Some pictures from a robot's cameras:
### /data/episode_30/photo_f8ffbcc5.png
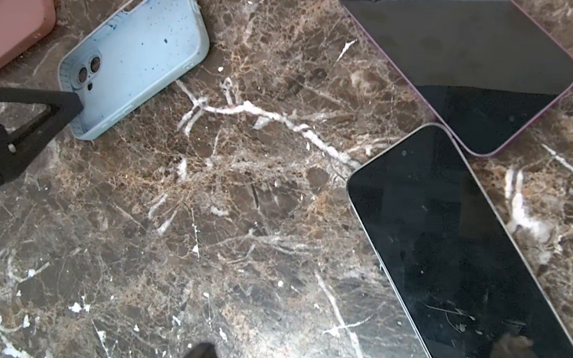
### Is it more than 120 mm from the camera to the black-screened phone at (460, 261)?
yes

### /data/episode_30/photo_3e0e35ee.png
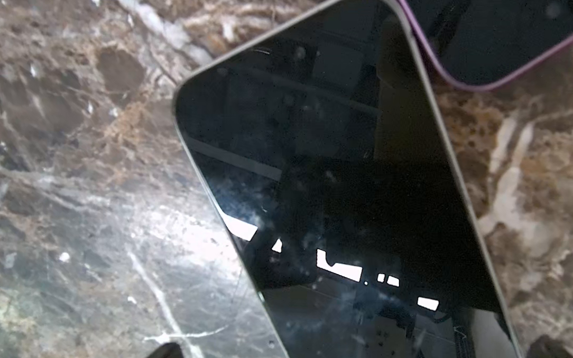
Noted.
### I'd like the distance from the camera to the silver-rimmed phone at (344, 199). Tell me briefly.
About 100 mm.

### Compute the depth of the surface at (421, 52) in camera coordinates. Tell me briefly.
84 mm, roughly.

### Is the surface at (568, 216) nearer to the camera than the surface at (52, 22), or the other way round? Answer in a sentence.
The surface at (568, 216) is in front.

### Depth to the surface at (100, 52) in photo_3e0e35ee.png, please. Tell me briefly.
Close to 122 mm.

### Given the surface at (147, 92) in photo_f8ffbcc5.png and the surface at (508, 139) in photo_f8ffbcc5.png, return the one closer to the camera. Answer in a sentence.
Pretty sure it's the surface at (508, 139) in photo_f8ffbcc5.png.

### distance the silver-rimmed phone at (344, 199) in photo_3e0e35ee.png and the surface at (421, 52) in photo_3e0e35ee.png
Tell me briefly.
Roughly 43 mm in a straight line.

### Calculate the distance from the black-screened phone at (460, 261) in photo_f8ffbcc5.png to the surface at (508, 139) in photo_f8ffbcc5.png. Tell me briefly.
67 mm

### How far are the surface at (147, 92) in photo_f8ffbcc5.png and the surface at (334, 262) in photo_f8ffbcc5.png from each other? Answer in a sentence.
I get 197 mm.

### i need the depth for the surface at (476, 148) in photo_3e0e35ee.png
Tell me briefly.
About 92 mm.

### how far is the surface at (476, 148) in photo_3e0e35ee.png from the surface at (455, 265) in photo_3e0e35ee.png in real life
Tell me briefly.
Approximately 32 mm.

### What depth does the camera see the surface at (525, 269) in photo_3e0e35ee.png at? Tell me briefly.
Roughly 96 mm.

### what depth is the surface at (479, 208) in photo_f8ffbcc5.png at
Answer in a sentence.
It's roughly 177 mm from the lens.

